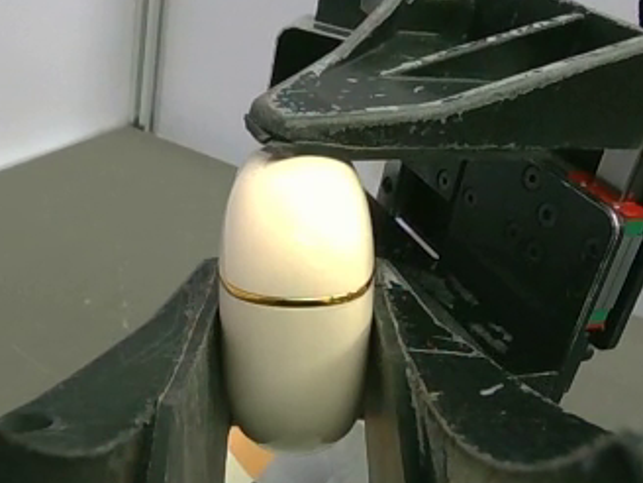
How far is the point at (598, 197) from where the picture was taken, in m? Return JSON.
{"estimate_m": 0.181}
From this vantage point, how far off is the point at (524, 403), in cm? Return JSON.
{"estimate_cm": 8.4}
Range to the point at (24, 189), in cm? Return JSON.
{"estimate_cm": 75.7}
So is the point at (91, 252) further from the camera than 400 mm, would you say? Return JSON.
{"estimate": true}
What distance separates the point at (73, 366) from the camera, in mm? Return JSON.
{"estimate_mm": 542}
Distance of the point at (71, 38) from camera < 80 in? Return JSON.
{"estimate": true}
